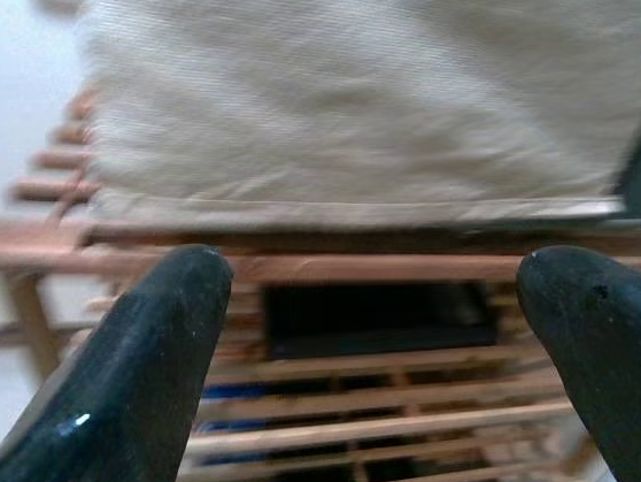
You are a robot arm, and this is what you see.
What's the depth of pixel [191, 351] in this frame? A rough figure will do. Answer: 8 cm
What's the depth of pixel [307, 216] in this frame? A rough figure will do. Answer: 29 cm
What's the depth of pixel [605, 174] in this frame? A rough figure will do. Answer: 32 cm
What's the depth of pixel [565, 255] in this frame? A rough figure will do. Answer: 9 cm
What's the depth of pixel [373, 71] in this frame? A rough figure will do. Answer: 25 cm
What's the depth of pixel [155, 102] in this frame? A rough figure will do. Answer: 26 cm
